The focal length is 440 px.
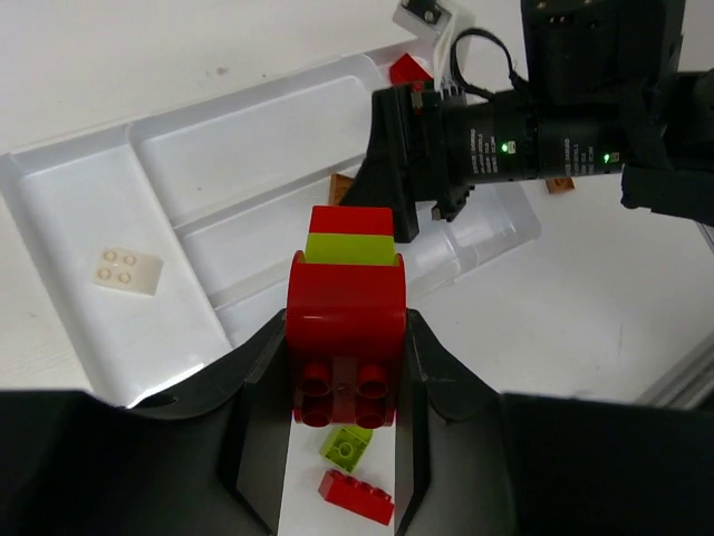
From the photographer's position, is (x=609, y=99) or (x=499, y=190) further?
(x=499, y=190)

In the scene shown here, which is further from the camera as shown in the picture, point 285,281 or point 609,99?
point 285,281

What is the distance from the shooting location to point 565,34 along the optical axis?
21.8 centimetres

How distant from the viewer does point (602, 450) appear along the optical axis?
32mm

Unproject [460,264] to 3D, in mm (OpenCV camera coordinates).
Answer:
(116, -9, 492)

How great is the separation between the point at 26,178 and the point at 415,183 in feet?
1.123

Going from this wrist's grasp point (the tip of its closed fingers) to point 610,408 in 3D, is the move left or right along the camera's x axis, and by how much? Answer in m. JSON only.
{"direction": "right", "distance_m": 0.026}

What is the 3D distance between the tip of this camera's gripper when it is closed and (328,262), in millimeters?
27

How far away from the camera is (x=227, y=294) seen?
16.20 inches

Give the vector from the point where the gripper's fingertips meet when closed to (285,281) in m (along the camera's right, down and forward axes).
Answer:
(-0.065, -0.007, 0.281)

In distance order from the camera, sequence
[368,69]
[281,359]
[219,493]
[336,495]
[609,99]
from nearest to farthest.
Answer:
[219,493] < [281,359] < [609,99] < [336,495] < [368,69]

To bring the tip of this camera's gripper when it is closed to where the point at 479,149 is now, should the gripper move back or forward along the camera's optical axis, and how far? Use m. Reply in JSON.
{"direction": "forward", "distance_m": 0.138}

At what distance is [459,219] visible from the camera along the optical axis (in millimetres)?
505

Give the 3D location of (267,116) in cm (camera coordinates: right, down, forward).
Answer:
(-9.5, -16.3, 46.0)

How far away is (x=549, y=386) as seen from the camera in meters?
0.499

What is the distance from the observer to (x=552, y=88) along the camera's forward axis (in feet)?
0.796

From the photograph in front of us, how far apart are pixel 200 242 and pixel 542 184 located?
1.370ft

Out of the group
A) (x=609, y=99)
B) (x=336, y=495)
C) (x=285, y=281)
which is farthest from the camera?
(x=285, y=281)

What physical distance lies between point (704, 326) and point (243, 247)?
0.613 m

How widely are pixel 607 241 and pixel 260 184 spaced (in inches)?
17.52

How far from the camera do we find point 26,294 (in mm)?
367

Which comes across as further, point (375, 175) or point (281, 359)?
point (375, 175)

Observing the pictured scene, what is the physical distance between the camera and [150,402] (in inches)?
2.82

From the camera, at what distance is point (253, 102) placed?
0.455 metres

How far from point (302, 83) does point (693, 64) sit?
548mm

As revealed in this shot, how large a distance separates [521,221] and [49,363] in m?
0.491

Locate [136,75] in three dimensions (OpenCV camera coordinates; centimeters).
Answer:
(-21.9, -19.6, 43.2)
